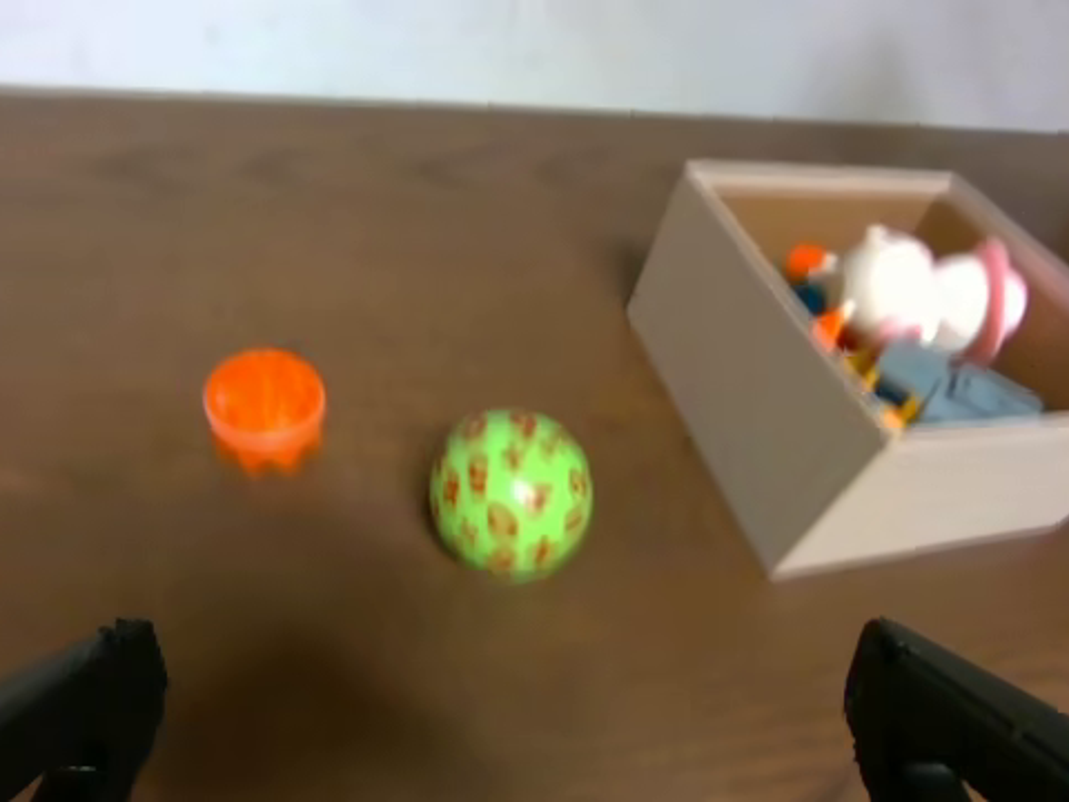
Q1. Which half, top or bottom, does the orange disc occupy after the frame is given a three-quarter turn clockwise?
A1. bottom

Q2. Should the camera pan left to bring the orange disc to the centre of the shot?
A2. yes

